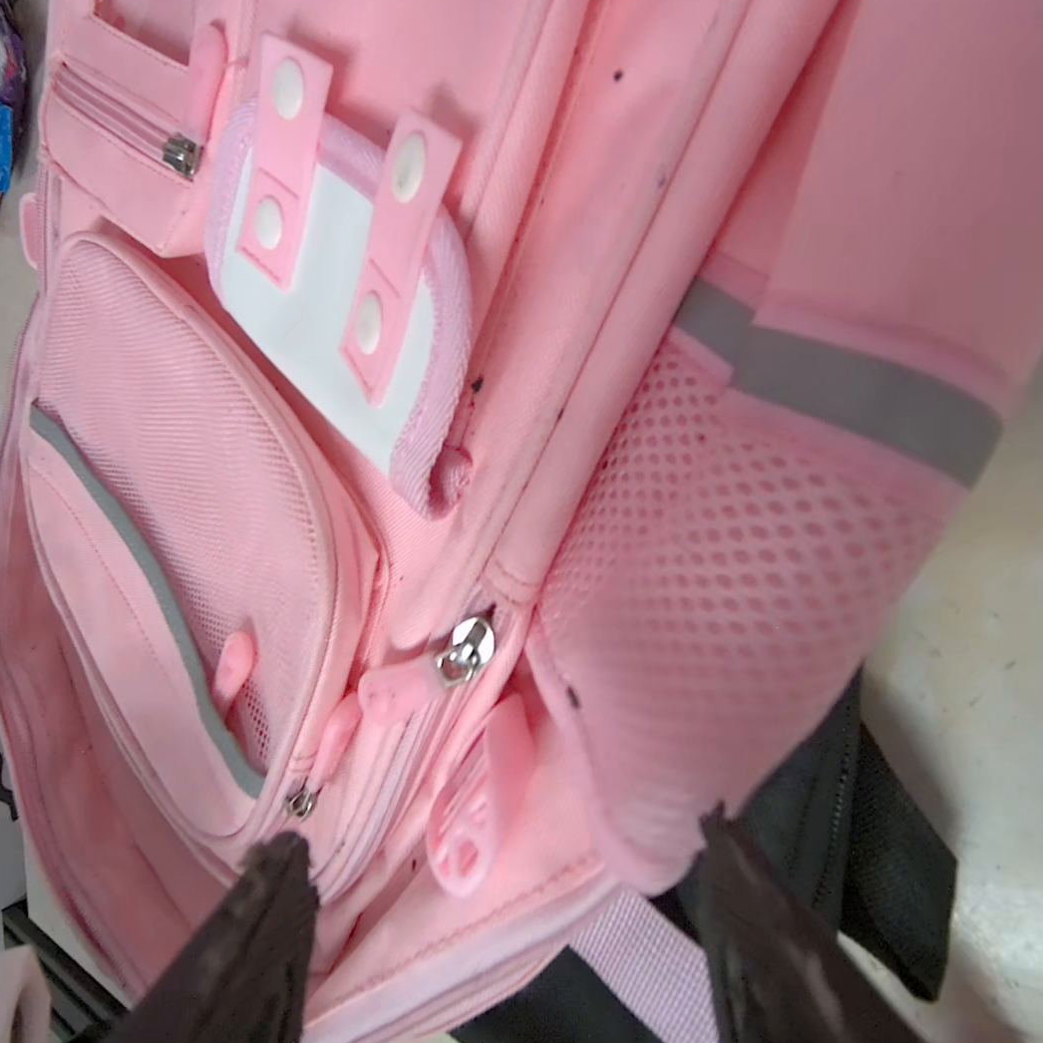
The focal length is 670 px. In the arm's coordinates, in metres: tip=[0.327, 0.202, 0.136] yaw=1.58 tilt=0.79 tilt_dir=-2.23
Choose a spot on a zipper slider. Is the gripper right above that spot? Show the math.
Zipper slider: pixel (462, 652)
Where the gripper would land: (635, 781)
Gap right in the image ≈ -0.044 m
Gap up in the image ≈ 0.016 m
Image right, in the arm's axes = (cos(yaw), sin(yaw)) = (cos(1.58), sin(1.58)) = (-0.009, 1.000)
Image up, in the arm's axes = (-sin(yaw), cos(yaw)) = (-1.000, -0.009)
Move = gap right * image right + gap up * image up = -0.044 * (-0.009, 1.000) + 0.016 * (-1.000, -0.009) = (-0.016, -0.044) m
New position = tip + move = (0.327, 0.202) + (-0.016, -0.044) = (0.311, 0.158) m
Length of the move = sqrt((-0.016)^2 + (-0.044)^2) = 0.047 m
Lined up (within 0.02 m)? 0.047 >= 0.02, so no
